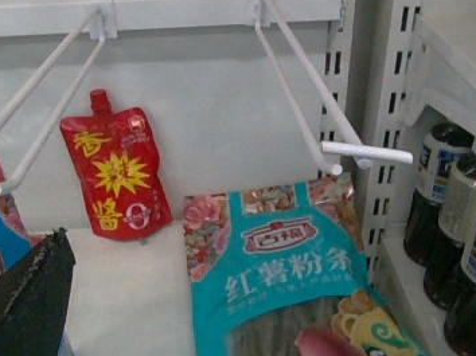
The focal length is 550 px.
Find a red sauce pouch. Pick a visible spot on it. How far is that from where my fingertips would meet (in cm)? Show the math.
Where the fingertips would meet: at (289, 259), depth ≈ 10.0 cm
Red sauce pouch: at (119, 168), depth ≈ 58.7 cm
Forward = object depth − fingertip depth = 58.7 − 10.0 = 48.7 cm
Right of the fingertips ≈ -14.2 cm
Down from the fingertips ≈ 1.2 cm
Distance = √(forward² + right² + down²) = √(48.7² + (-14.2)² + 1.2²) = 50.7 cm
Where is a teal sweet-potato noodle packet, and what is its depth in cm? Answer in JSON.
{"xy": [318, 336], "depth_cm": 44.2}
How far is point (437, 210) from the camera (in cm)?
60.0
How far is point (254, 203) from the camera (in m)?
0.62
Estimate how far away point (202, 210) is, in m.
0.62
